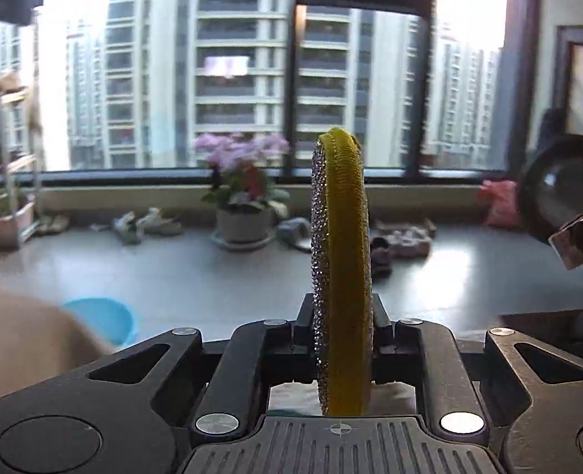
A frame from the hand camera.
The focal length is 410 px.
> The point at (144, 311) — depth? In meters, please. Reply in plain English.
The point at (144, 311) sits about 1.43 metres away.
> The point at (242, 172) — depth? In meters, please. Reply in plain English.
The point at (242, 172) sits about 1.81 metres away.
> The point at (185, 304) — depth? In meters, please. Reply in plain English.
The point at (185, 304) sits about 1.48 metres away.
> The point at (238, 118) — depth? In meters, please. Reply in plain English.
The point at (238, 118) sits about 2.10 metres away.
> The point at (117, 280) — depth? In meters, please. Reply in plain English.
The point at (117, 280) sits about 1.61 metres away.
